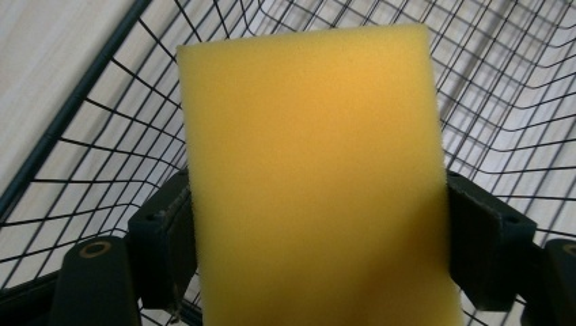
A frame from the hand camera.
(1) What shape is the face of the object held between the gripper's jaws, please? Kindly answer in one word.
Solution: Rectangular
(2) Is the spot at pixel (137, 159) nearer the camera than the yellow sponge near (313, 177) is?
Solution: No
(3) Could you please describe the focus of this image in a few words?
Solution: Slightly soft, but clear enough
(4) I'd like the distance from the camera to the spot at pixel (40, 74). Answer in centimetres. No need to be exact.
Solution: 15 centimetres
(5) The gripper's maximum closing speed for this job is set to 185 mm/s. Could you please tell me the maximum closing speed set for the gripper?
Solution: The gripper's maximum closing speed is set to 185 mm/s.
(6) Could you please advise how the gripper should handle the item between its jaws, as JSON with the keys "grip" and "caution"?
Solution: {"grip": "gentle, on two opposite sides", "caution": "avoid squeezing hard, as it looks soft, and keep it clear of the wire mesh when lifting"}
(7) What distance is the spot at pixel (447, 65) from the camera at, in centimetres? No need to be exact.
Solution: 16 centimetres
